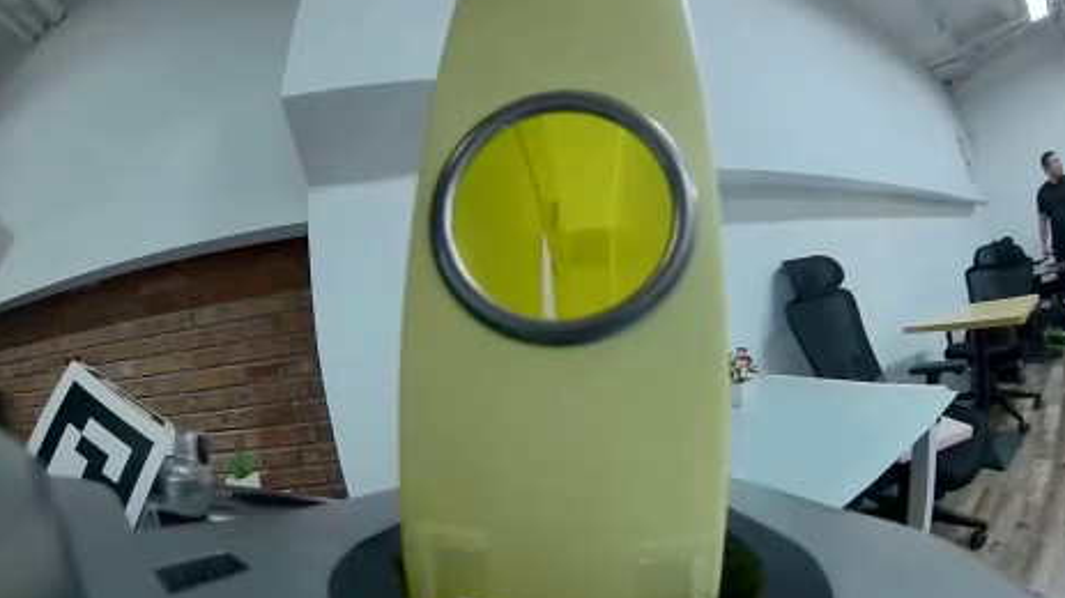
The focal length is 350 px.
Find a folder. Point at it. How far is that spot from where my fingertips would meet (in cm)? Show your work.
Where the fingertips would meet: at (563, 453), depth ~ 10.7 cm
Folder: at (562, 465), depth ~ 5.7 cm
Ahead = object depth - fingertip depth = 5.7 - 10.7 = -5.0 cm
Right of the fingertips ~ 0.3 cm
Down from the fingertips ~ -2.3 cm
Distance = sqrt(ahead**2 + right**2 + down**2) = sqrt((-5.0)**2 + 0.3**2 + (-2.3)**2) = 5.5 cm
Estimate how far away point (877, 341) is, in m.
1.560
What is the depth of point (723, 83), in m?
1.183
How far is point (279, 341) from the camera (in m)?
0.756
